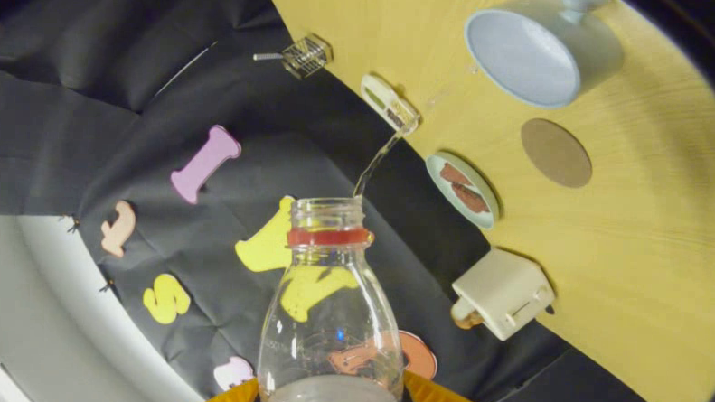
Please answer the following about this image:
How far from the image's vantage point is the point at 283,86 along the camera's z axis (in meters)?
0.86

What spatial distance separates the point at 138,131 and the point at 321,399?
127.3cm

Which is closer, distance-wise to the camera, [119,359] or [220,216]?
[220,216]

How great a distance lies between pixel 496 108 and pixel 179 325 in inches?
51.58

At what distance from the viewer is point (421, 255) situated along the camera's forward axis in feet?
2.60

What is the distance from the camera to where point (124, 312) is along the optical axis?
1.04 m

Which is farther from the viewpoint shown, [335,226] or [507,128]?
[507,128]

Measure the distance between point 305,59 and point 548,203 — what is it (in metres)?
0.56

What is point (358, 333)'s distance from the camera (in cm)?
8.4

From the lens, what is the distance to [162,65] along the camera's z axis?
788 millimetres

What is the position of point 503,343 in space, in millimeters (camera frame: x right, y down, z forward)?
(484, 483, 752)

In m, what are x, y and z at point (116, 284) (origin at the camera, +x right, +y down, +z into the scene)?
(-1.141, 0.385, 1.005)

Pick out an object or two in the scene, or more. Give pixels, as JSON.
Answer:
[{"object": "bench", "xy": [644, 285]}, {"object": "clear juice bottle", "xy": [329, 356]}]

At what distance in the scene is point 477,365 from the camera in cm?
75.8

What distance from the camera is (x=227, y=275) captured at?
905 mm

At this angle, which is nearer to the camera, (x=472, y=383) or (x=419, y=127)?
(x=419, y=127)

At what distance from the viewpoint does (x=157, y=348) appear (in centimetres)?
98.3

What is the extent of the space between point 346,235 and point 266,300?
0.92m
